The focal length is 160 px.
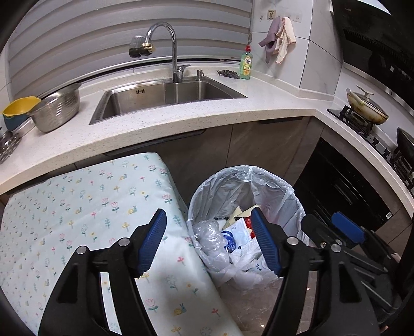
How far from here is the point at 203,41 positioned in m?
0.753

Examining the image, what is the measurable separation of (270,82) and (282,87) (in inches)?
4.00

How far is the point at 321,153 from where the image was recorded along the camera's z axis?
689 millimetres

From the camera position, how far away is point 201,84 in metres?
0.766

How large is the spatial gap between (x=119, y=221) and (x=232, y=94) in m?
0.601

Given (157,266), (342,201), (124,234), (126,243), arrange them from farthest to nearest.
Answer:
(342,201) → (124,234) → (157,266) → (126,243)

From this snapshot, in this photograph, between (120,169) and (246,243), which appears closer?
(246,243)

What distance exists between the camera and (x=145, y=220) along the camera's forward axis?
0.841 ft

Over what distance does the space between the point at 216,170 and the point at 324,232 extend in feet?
1.709

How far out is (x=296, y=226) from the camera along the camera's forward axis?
0.284 meters

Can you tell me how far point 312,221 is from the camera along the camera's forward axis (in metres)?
0.116

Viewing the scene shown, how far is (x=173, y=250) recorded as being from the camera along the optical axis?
223 mm

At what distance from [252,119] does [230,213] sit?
1.002ft

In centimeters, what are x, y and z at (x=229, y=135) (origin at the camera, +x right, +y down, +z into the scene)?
(7.2, -11.0, 52.1)

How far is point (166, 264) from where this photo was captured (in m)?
0.204

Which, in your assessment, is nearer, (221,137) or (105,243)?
(105,243)

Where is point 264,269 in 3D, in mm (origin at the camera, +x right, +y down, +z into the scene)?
(104, 185, 235)
